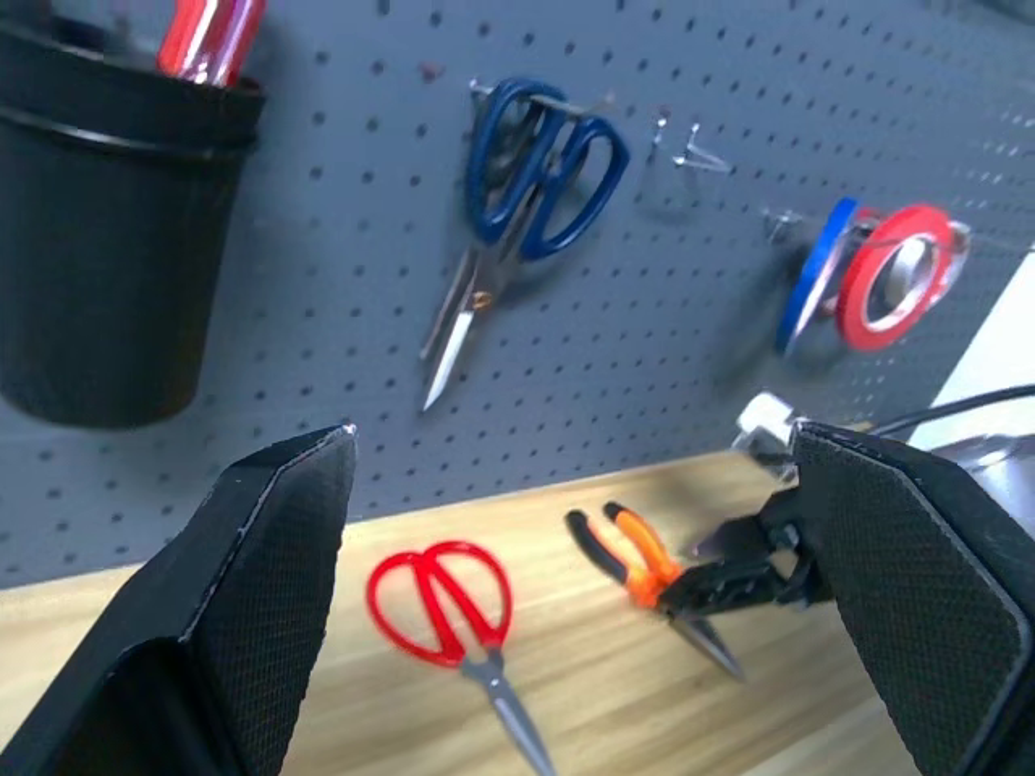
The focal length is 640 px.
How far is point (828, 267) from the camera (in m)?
0.420
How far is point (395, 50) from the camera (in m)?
0.274
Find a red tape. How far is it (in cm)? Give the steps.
Pixel: (917, 222)
Endpoints: (842, 336), (947, 217)
Span in the image = √((947 − 842)² + (336 − 217)²) = 159 px
True span ≈ 11.3 cm
Distance = focal length × true span ÷ span in the image = 640 × 11.3 ÷ 159 = 45.5 cm
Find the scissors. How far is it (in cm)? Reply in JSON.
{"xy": [511, 194], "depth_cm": 30.4}
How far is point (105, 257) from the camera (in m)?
0.189
